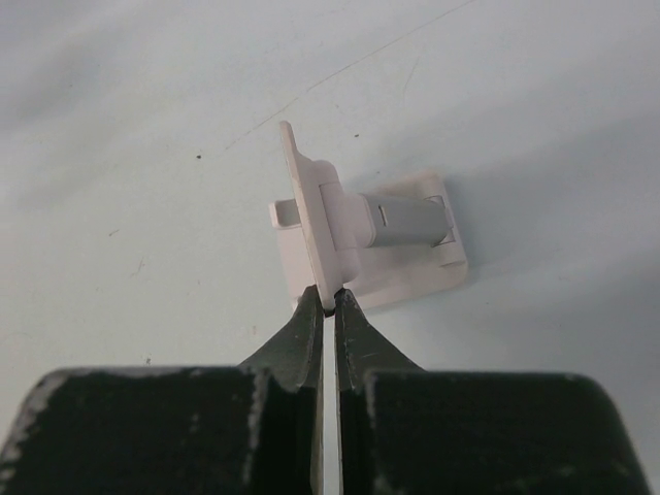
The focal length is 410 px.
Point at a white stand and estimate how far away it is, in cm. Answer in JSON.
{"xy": [388, 242], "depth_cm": 17.9}
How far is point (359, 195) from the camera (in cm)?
16.4
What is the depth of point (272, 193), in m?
0.276
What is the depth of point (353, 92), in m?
0.269
